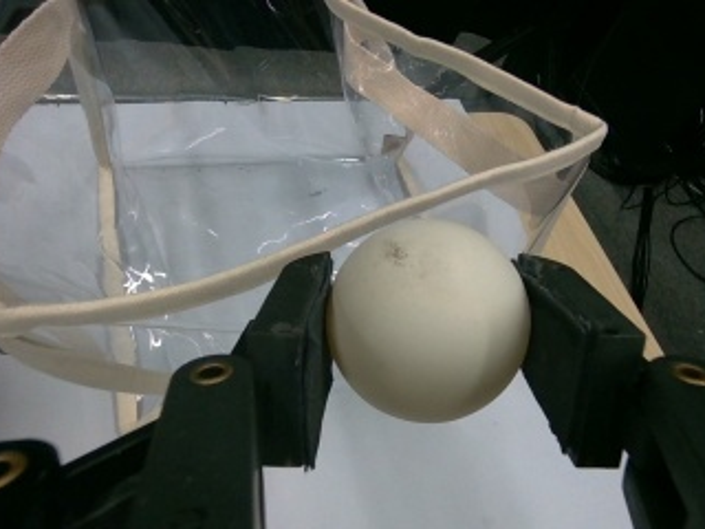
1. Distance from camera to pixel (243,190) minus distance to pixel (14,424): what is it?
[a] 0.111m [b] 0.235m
a
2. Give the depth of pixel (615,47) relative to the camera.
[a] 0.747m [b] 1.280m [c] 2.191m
b
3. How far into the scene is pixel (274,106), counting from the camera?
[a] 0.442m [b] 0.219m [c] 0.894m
a
